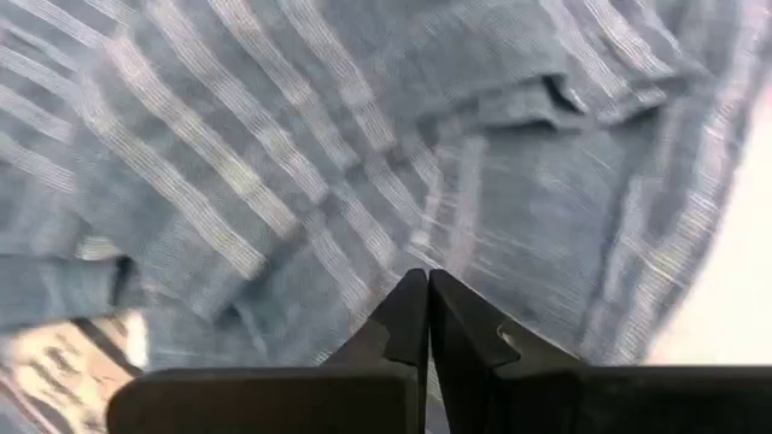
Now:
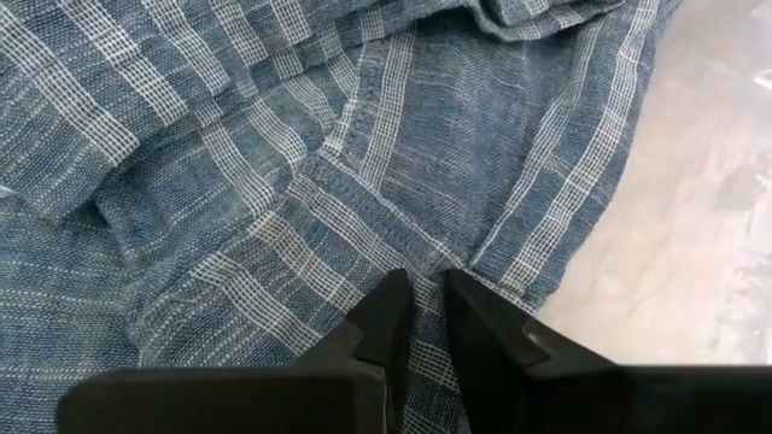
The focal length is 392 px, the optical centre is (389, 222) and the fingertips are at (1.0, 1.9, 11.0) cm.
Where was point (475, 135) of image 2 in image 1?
[558, 220]
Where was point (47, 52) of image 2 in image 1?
[201, 199]
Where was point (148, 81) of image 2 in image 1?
[268, 205]
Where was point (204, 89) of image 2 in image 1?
[309, 202]
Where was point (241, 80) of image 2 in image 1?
[337, 185]
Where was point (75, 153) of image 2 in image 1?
[220, 271]
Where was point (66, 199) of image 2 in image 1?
[216, 303]
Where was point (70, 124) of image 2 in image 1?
[216, 250]
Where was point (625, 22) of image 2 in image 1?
[711, 99]
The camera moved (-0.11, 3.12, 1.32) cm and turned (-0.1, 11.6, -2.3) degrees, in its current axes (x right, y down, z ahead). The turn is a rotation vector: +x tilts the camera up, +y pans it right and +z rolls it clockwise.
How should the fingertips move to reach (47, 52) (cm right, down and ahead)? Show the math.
In image 1: (201, 199)
Lens distortion: small
Without the rotation = (201, 199) rotated by (0.1, -11.6, 2.3) degrees = (93, 185)
Shift in y = 185 - 52 = 133 px
Pixels from centre = 185 - 222 = -37 px
Depth = (focal length * move down - pixels from centre * move ahead) / shift = (392 * 3.12 - (-37) * 1.32) / 133 = (1223.04 - (-48.84)) / 133 = 1271.88 / 133 = 9.6 cm
Right of the camera = (x - centre x) * depth / focal length = (47 - 389) * 9.6 / 392 = -8.4 cm
Down from the camera = (y - centre y) * depth / focal length = (52 - 222) * 9.6 / 392 = -4.2 cm
From the fingertips = (right, down, depth) - fingertips = (-8.4, -4.2, 9.6) - (1.0, 1.9, 11.0) = (-9.4, -6.1, -1.4) cm
If I closed now, would that point be between the fingertips? no
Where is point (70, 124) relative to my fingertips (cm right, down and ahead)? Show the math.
In image 1: (216, 250)
Lens distortion: small
Without the rotation = (216, 250) rotated by (0.1, -11.6, 2.3) degrees = (109, 243)
Shift in y = 243 - 124 = 119 px
Pixels from centre = 243 - 222 = 21 px
Depth = (focal length * move down - pixels from centre * move ahead) / shift = (392 * 3.12 - 21 * 1.32) / 119 = (1223.04 - 27.72) / 119 = 1195.32 / 119 = 10.0 cm
Right of the camera: about -8.3 cm
Down from the camera: about -2.5 cm
From the fingertips = (right, down, depth) - fingertips = (-8.3, -2.5, 10.0) - (1.0, 1.9, 11.0) = (-9.3, -4.4, -1.0) cm
If I closed now, would that point be between the fingertips? no
